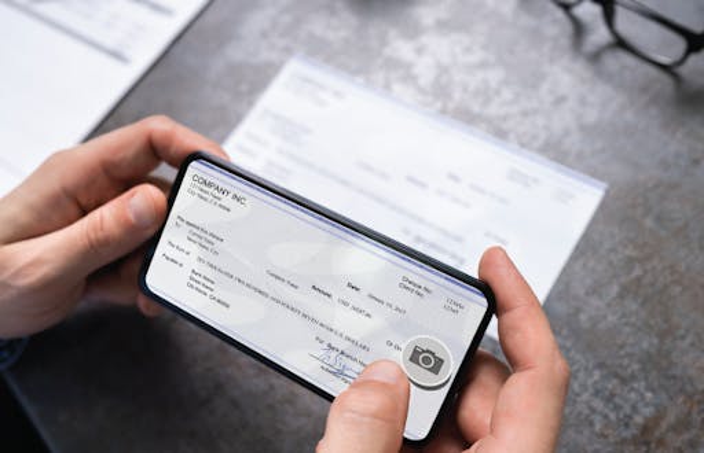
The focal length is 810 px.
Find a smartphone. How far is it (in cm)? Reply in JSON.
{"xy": [311, 287], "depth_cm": 37.0}
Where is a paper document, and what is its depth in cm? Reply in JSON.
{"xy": [414, 173], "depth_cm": 45.6}
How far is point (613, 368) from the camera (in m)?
0.408
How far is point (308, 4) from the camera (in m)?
0.511
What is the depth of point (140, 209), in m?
0.370
